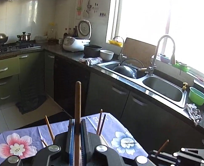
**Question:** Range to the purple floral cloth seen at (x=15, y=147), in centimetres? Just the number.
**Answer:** 36.2

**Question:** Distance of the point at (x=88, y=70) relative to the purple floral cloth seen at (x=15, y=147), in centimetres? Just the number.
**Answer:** 86.5

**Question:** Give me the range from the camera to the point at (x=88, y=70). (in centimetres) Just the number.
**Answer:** 112.3

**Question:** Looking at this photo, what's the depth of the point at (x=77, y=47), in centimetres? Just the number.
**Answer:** 145.2

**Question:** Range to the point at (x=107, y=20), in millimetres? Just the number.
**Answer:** 1514

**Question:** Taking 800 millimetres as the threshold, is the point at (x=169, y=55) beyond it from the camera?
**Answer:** yes

